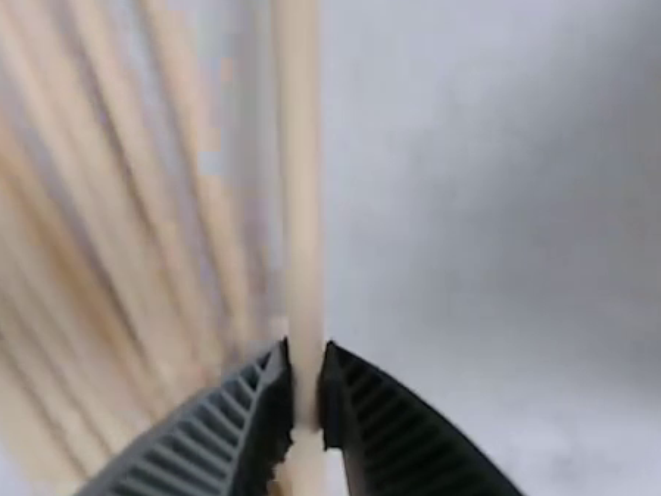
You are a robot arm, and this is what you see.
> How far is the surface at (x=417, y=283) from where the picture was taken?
144 mm
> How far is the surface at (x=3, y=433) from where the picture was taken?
156 mm
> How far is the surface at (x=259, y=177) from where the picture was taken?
129 mm
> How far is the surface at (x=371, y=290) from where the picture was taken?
144 mm
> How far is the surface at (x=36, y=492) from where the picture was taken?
164 mm
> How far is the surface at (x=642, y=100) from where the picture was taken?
125 mm
